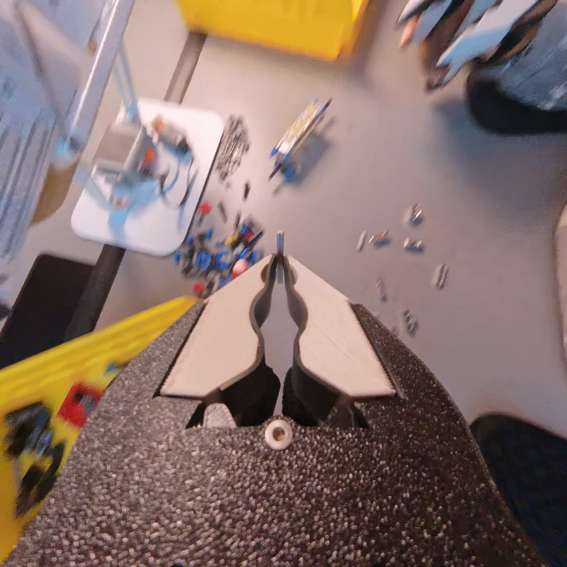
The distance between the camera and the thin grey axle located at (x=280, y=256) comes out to 139 mm.
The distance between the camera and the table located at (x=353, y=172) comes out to 341 mm.
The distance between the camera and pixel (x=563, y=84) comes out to 303 mm.
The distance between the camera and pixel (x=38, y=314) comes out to 310 mm.
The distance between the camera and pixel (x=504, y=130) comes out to 338 mm.
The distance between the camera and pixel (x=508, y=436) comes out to 249 mm.
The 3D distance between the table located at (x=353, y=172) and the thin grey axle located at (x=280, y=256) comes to 268 mm.
